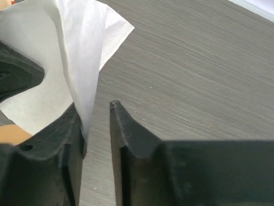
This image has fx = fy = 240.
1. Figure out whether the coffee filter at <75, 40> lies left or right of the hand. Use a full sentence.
The coffee filter at <75, 40> lies to the gripper's left.
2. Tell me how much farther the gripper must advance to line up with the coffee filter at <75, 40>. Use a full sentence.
The gripper's remaining advance to be level with the coffee filter at <75, 40> is 13 millimeters.
